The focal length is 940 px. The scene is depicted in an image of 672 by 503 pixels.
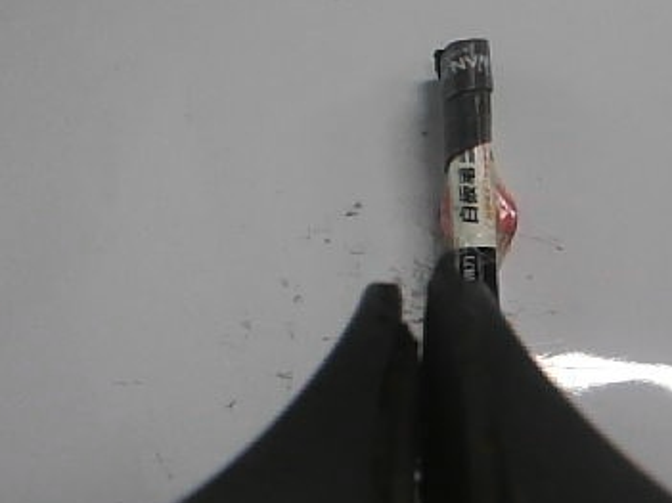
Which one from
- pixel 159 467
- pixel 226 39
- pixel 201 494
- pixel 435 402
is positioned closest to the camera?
pixel 201 494

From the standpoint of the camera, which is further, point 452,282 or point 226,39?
point 226,39

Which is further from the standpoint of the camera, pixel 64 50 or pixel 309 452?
pixel 64 50

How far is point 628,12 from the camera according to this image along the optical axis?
1.214ft

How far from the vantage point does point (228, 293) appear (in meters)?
0.37

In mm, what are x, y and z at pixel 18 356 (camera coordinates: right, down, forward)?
(-117, 38, 373)

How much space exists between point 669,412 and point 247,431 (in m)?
0.15

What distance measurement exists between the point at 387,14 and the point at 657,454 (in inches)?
7.88

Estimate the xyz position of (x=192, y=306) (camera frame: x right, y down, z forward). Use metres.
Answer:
(-0.054, 0.020, 0.369)

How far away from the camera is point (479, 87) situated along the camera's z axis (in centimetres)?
32.8

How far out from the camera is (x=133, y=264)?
37.5 centimetres

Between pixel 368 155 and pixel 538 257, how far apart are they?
0.08 metres

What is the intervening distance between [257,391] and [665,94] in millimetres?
195

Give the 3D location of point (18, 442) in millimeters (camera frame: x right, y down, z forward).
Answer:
(-113, 67, 365)

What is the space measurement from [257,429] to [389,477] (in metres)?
0.28

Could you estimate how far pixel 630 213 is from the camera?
35.5cm

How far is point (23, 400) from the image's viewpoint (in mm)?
369

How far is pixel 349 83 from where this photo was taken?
38.0 cm

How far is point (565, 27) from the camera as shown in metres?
0.37

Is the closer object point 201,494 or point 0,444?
point 201,494

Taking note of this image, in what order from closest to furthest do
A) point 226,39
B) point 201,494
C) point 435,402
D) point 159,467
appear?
point 201,494, point 435,402, point 159,467, point 226,39

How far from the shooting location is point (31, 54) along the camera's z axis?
1.320 ft

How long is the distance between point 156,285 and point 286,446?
0.968ft
